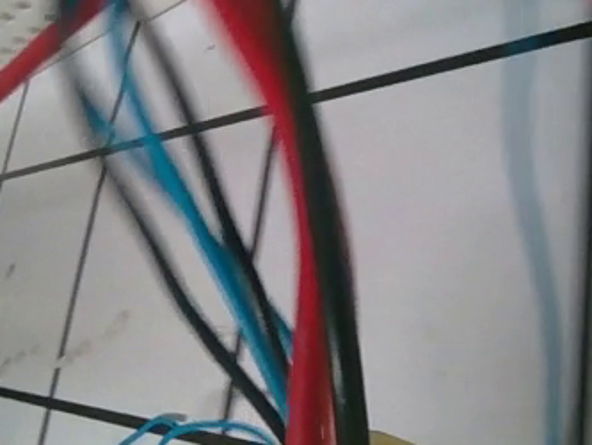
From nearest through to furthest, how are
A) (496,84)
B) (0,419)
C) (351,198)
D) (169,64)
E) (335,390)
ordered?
(335,390)
(496,84)
(351,198)
(169,64)
(0,419)

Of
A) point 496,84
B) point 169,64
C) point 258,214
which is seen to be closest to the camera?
point 496,84

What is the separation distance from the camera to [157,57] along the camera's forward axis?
0.889ft

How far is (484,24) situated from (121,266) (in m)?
0.15

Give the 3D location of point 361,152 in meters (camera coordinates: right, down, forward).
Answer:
(0.018, -0.019, 0.188)

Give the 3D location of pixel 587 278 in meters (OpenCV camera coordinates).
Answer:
(0.057, 0.011, 0.135)

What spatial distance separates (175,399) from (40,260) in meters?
0.12

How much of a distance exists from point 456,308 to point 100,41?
0.23 m

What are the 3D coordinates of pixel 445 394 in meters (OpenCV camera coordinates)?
(0.032, 0.037, 0.151)

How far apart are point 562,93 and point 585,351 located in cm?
5.6

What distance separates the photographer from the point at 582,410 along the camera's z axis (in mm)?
130

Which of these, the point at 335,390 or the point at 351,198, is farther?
the point at 351,198

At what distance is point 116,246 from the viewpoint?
262 millimetres

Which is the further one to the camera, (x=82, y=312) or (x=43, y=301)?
(x=43, y=301)

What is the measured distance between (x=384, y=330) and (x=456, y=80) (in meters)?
0.06

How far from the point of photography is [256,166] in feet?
0.71

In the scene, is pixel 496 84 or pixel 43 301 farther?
pixel 43 301

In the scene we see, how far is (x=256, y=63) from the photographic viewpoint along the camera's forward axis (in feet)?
0.21

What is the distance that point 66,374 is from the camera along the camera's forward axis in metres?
0.26

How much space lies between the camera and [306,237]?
2.48 inches

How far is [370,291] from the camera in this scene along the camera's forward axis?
17.3 centimetres

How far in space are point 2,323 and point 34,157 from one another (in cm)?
7.9

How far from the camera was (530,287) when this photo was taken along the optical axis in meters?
0.14
